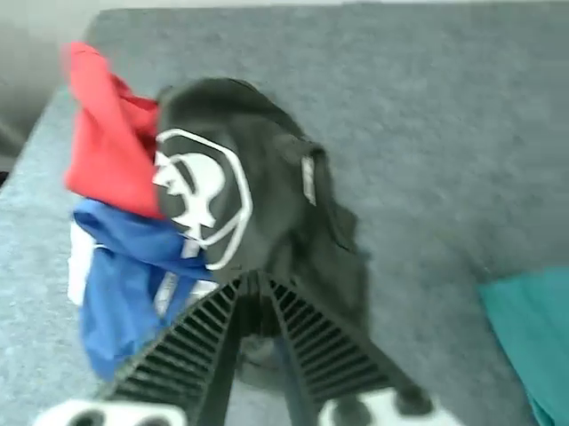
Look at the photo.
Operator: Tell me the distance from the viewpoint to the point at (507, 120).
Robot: 0.369 meters
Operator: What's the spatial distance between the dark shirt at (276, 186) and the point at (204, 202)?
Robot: 0.057 meters
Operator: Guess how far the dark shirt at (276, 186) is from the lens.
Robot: 0.312 meters
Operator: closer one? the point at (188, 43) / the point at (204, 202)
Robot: The point at (204, 202)
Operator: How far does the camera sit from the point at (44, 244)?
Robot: 0.421 meters
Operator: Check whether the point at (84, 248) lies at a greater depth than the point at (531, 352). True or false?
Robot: True
